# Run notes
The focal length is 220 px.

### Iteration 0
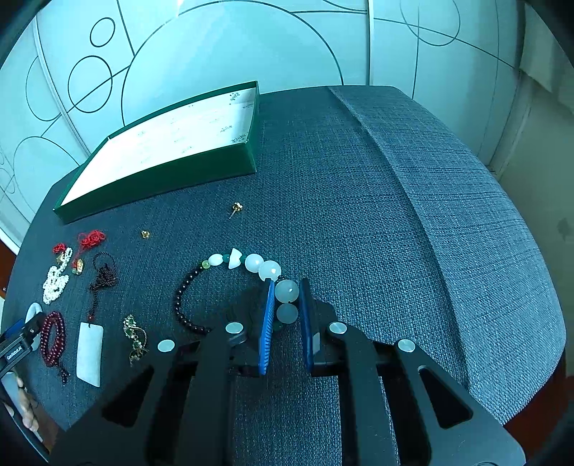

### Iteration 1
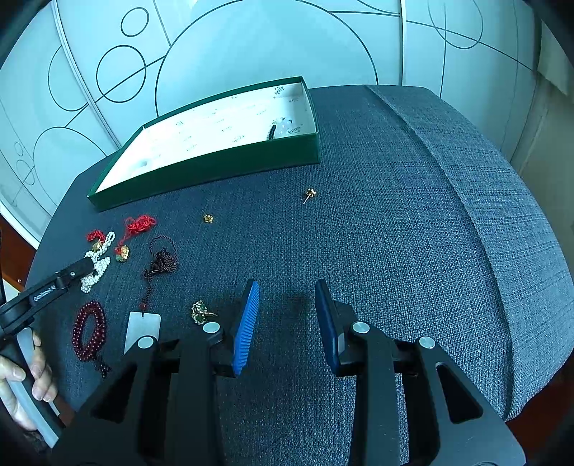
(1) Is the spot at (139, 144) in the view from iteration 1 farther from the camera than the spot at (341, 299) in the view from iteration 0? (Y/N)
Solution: Y
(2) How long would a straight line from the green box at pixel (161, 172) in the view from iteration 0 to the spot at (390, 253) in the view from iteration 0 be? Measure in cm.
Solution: 20.7 cm
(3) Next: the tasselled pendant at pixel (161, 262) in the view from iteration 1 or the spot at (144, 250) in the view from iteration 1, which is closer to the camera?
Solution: the tasselled pendant at pixel (161, 262) in the view from iteration 1
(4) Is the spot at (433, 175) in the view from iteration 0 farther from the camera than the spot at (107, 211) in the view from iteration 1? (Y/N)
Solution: N
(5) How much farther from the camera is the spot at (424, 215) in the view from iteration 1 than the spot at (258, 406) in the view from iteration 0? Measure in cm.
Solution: 6.3 cm
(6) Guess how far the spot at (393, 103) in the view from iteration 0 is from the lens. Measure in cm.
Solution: 27.5 cm
